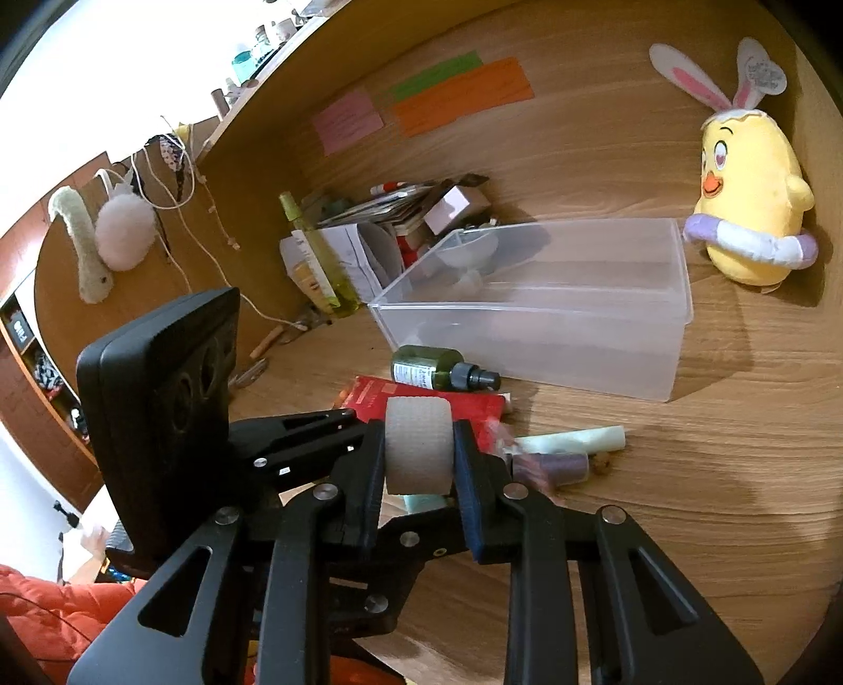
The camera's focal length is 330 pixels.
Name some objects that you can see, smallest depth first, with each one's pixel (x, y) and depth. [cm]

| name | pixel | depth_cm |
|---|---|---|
| light green tube | [589, 441] | 17.0 |
| green spray bottle | [429, 368] | 25.5 |
| clear plastic box | [604, 305] | 27.8 |
| orange sticky note | [495, 84] | 30.9 |
| white small box | [460, 203] | 39.5 |
| yellow glass bottle | [336, 288] | 48.8 |

